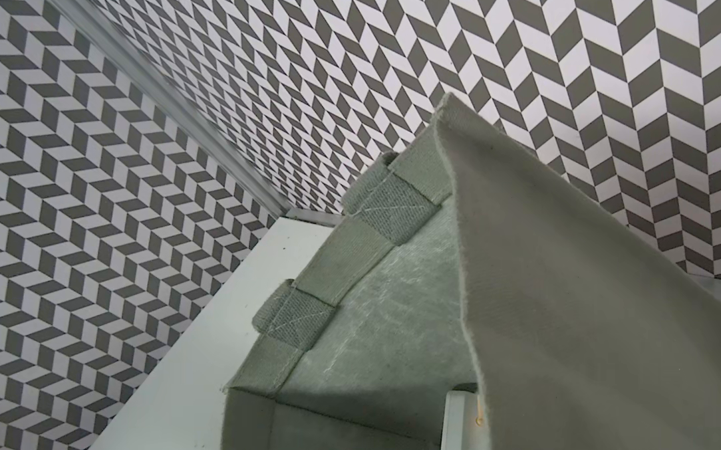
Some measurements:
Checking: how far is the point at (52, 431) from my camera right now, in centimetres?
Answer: 81.1
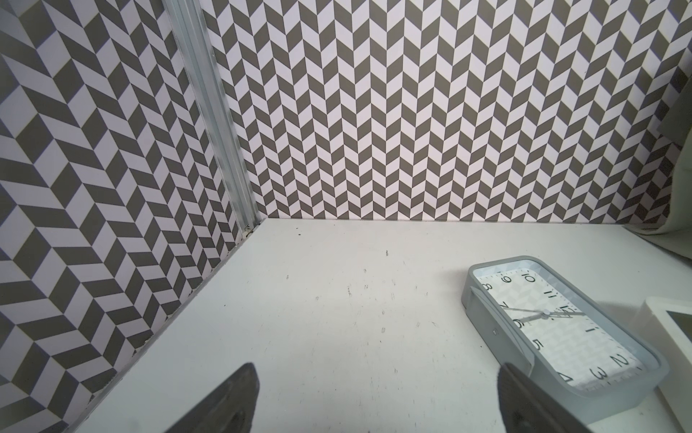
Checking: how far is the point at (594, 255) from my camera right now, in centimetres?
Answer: 38.9
